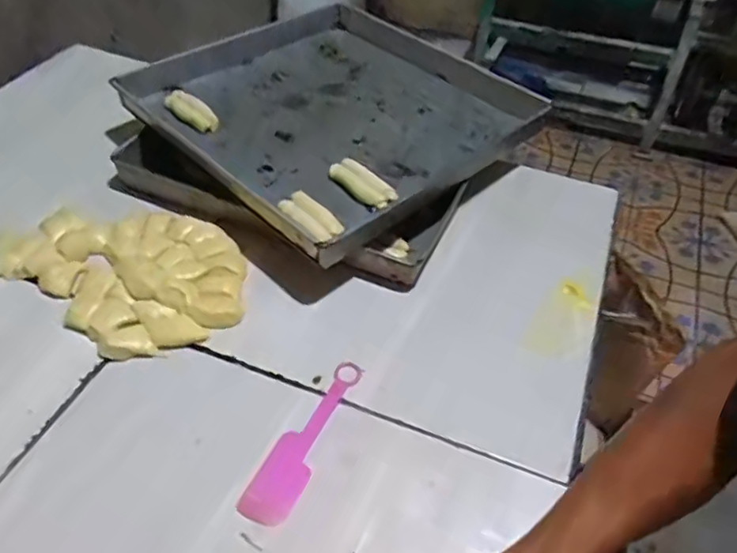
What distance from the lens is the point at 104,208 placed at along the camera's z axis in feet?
2.736

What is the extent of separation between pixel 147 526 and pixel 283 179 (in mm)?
436

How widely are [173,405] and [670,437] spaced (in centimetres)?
44.8

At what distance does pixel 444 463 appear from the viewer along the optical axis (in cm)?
56.9

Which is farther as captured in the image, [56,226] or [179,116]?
[179,116]

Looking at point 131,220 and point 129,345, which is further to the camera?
point 131,220

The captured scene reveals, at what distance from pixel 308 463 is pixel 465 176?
0.428 m

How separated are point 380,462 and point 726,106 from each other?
2591mm

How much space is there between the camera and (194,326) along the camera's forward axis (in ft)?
2.186

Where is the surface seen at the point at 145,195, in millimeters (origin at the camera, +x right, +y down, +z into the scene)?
(-313, -114, 834)

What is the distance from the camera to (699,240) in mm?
2208

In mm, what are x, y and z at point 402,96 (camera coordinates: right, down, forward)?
(57, -306, 1011)

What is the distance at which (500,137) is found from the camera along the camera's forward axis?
3.062 ft

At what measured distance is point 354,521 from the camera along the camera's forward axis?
1.736 feet

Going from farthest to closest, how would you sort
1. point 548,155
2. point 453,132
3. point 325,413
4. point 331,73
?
point 548,155, point 331,73, point 453,132, point 325,413

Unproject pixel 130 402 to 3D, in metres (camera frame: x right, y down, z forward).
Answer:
(-0.239, 0.126, 0.595)

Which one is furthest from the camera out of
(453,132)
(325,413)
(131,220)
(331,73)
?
(331,73)

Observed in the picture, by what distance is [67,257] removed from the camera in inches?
28.73

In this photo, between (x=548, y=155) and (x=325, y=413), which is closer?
(x=325, y=413)

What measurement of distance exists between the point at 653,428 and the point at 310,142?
0.598 meters

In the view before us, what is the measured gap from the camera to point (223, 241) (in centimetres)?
74.2

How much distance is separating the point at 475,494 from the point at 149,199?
0.584 meters

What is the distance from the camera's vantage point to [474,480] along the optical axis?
56.2cm
